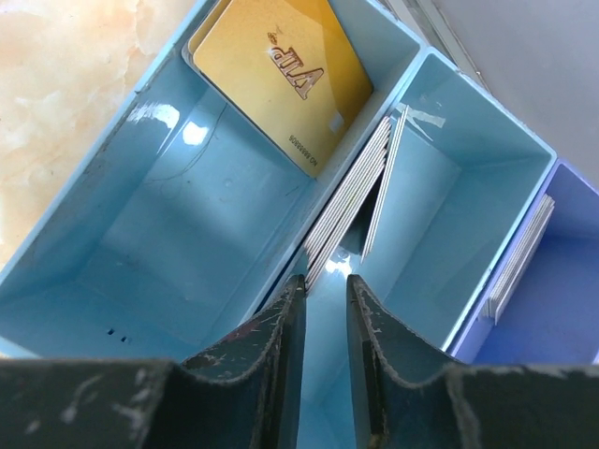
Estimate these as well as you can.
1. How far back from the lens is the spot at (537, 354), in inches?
The spot at (537, 354) sits about 7.9 in away.
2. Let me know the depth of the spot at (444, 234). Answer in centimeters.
Its depth is about 20.6 cm.
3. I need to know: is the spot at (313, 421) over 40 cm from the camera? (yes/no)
No.
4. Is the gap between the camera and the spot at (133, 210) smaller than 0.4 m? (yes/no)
Yes.
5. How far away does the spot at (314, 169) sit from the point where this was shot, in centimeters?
Depth: 19.2 cm.
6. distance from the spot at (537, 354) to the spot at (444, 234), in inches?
I get 3.2 in.
